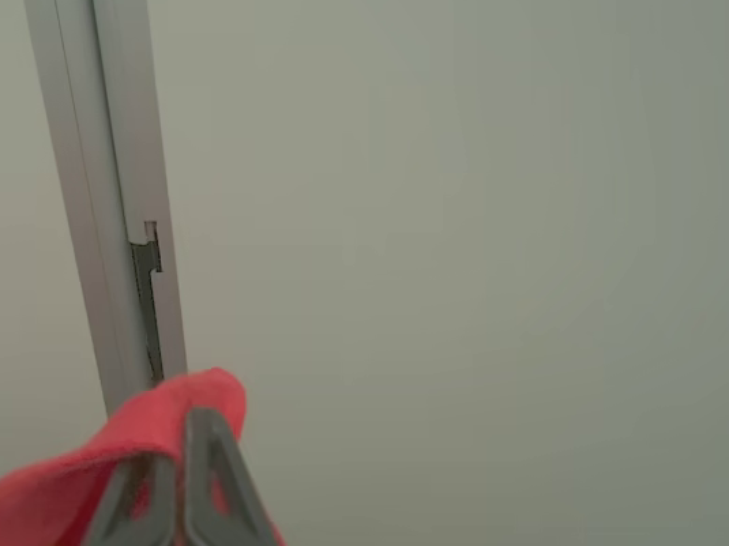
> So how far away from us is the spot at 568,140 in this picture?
429 millimeters
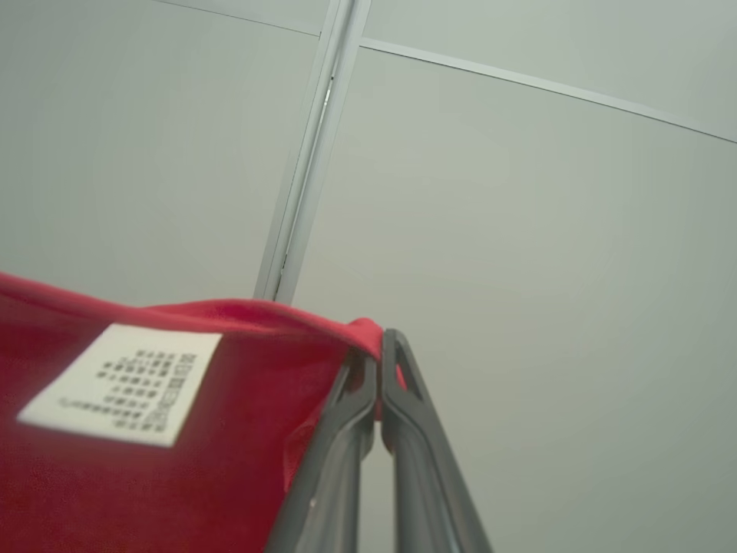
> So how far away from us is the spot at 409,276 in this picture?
695 millimeters
